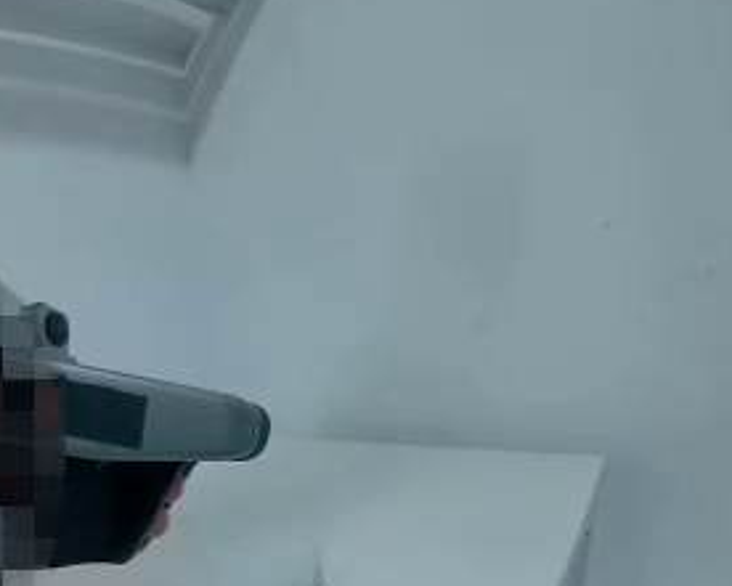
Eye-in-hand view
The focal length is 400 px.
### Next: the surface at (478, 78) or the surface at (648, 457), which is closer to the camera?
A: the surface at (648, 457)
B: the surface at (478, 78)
A

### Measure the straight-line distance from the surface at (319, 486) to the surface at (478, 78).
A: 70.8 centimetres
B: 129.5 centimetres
A

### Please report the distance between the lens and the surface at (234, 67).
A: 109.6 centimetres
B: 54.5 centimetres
A

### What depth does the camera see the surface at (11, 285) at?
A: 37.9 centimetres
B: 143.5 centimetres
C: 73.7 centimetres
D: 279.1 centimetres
C

